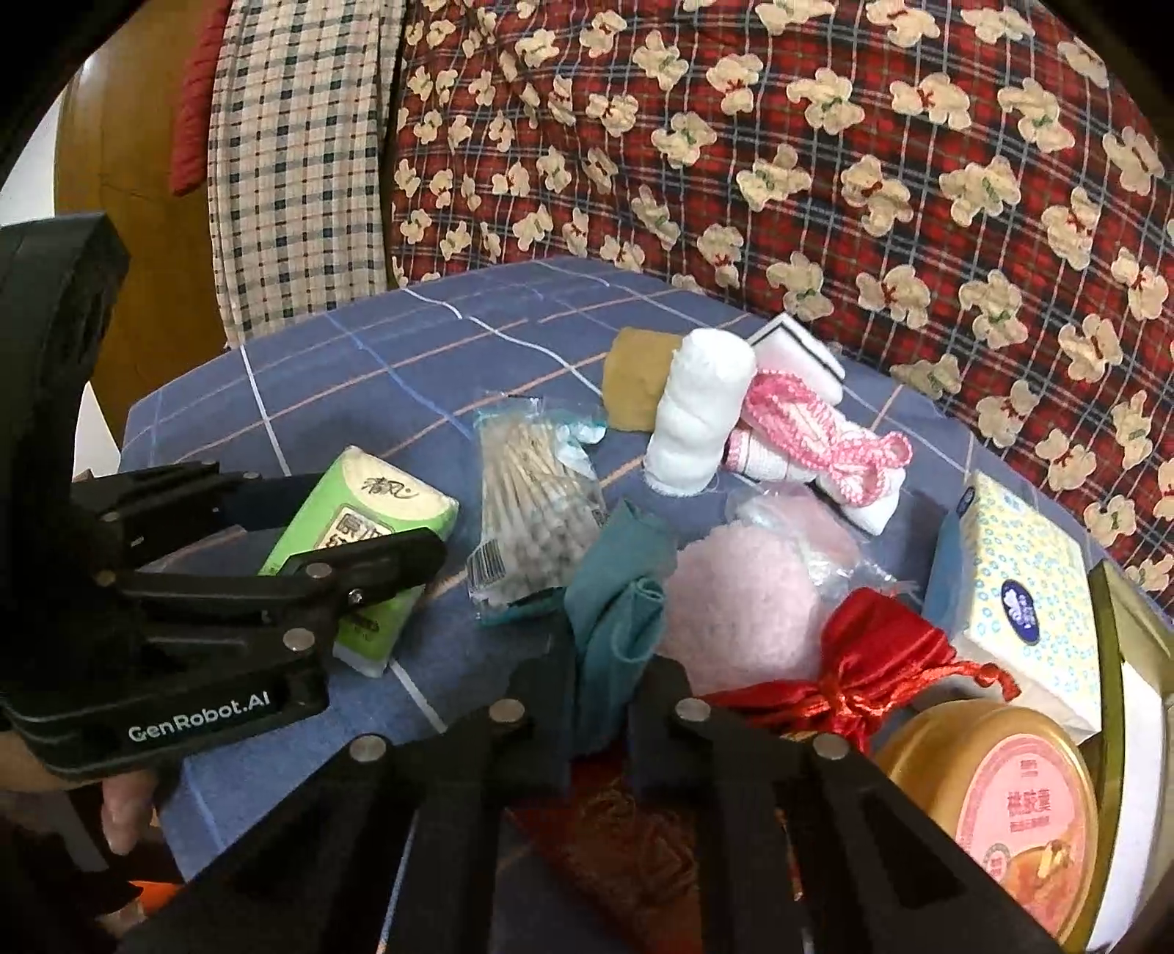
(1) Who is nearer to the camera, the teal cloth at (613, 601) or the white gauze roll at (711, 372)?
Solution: teal cloth
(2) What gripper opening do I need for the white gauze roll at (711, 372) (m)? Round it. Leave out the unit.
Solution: 0.03
